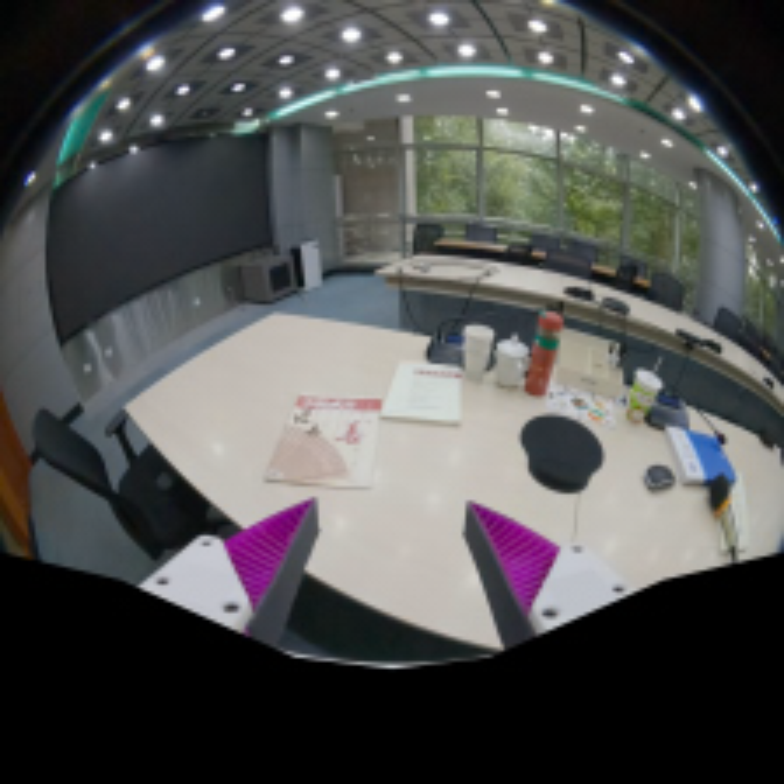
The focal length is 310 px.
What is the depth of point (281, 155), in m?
3.43
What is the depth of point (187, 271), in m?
3.04
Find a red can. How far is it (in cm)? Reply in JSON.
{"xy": [540, 358], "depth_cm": 70.6}
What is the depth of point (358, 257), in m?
5.45
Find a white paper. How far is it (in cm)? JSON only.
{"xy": [425, 393], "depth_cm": 77.2}
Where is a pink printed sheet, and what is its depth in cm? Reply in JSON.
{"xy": [327, 439], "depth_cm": 64.8}
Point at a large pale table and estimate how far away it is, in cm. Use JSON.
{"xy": [386, 474], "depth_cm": 56.6}
